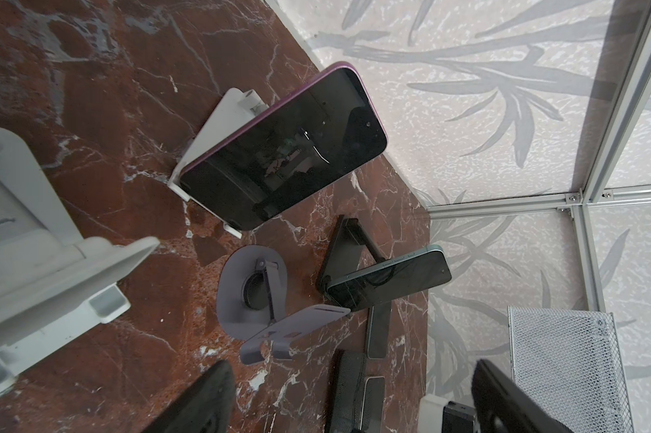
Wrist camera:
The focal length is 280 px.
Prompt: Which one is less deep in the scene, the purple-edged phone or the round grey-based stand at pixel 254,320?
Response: The purple-edged phone and the round grey-based stand at pixel 254,320 differ in depth, and the closer of them is the purple-edged phone.

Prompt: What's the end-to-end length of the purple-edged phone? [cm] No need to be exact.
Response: The true length of the purple-edged phone, not its pixel size, is 14cm.

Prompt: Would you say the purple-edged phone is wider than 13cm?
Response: No.

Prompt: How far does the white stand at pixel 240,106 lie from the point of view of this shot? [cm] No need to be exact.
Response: Judging by eye, the white stand at pixel 240,106 is 26cm from the camera.

